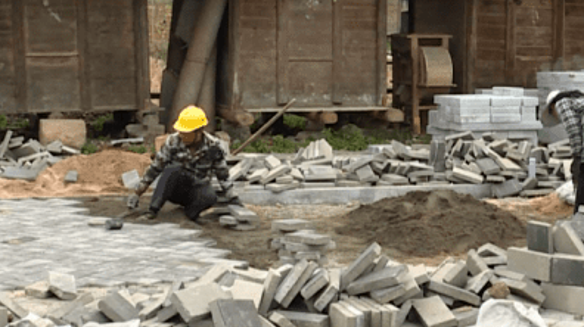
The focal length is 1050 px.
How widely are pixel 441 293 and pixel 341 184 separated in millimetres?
5325

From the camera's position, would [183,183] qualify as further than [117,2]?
No

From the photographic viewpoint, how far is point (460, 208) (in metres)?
10.00

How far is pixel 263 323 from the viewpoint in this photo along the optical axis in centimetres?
608

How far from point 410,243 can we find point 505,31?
1031cm

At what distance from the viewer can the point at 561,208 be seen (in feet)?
36.5

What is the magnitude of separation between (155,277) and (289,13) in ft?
31.5

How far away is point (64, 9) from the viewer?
52.5 feet

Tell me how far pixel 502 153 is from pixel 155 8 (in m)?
29.4

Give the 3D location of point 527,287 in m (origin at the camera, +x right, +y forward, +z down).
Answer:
(1.61, 7.12, 0.85)

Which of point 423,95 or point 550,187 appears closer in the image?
point 550,187

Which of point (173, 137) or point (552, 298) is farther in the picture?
point (173, 137)

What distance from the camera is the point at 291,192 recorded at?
1194 cm

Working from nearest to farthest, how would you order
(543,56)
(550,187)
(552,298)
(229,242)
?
(552,298), (229,242), (550,187), (543,56)

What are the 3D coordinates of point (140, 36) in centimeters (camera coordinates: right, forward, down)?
(-235, 1629, -199)

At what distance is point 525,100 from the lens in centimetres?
1505

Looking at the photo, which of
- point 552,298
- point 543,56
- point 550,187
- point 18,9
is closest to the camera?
point 552,298

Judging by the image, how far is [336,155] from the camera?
48.1ft

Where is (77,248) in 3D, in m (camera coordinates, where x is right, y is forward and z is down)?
(-1.86, 9.16, 0.73)

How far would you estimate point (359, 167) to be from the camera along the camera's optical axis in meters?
12.4

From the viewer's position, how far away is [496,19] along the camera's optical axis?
60.7ft

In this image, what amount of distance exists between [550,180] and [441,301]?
602cm

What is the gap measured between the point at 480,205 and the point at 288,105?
20.9 feet
